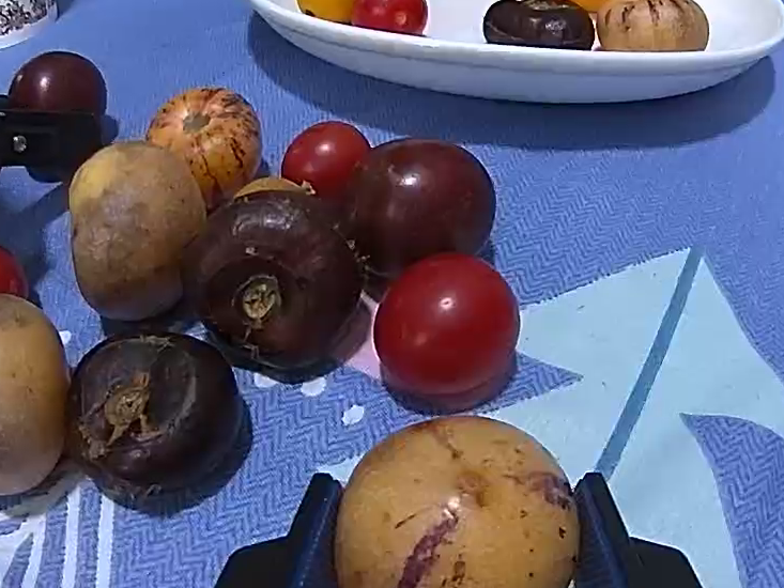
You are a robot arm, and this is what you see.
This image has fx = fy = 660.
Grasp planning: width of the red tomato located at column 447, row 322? 3.1 centimeters
